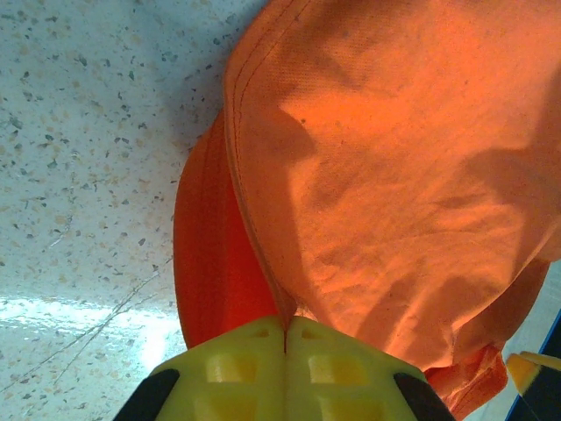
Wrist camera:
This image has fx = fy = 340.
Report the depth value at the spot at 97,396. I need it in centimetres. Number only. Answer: 16.8
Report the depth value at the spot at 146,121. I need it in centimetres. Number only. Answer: 14.4
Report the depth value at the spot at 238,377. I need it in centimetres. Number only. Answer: 7.2
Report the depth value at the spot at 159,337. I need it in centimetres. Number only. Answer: 17.8
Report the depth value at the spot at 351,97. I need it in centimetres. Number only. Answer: 18.2
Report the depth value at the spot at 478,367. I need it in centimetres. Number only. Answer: 35.4
